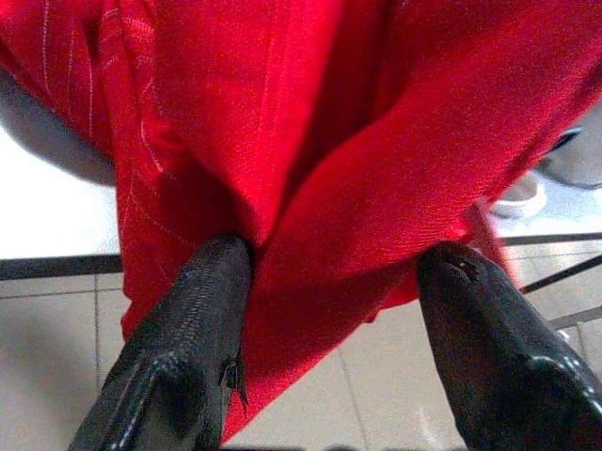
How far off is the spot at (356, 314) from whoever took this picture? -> roughly 9.7 cm
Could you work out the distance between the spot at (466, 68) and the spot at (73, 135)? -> roughly 15.4 cm
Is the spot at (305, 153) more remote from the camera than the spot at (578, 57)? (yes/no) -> yes
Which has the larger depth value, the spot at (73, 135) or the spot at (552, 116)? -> the spot at (73, 135)
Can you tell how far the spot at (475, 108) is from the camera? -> roughly 7.4 cm
